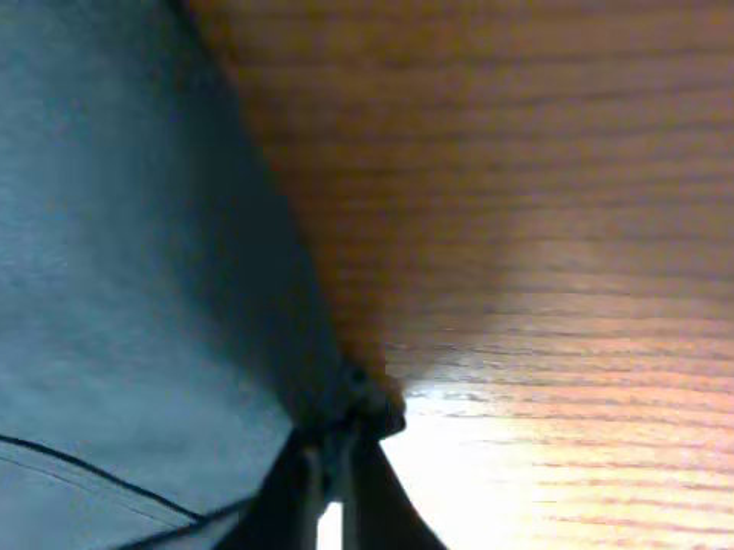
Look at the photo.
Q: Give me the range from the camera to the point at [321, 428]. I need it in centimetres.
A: about 9.0 centimetres
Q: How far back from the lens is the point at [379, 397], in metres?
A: about 0.094 metres
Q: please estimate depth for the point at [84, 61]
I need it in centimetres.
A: about 6.4 centimetres
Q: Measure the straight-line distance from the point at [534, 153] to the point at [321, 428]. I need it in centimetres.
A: about 5.9 centimetres
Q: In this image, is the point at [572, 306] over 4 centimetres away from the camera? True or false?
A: true
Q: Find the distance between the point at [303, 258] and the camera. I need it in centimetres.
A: about 8.1 centimetres
